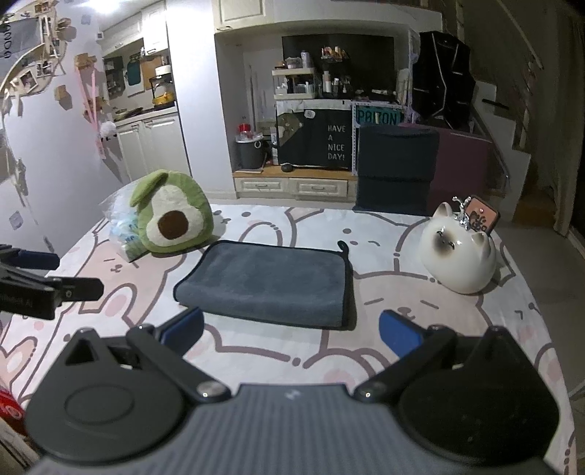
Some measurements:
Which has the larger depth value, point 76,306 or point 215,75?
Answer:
Point 215,75 is further away.
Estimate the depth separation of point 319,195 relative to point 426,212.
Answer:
By about 1.00 m.
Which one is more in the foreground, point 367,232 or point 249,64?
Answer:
That would be point 367,232.
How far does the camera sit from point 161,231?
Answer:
It's about 0.54 m away.
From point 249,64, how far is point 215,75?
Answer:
About 0.48 m, straight-line.
